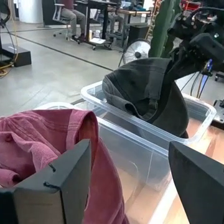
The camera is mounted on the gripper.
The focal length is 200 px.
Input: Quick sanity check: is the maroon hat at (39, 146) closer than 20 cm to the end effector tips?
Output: Yes
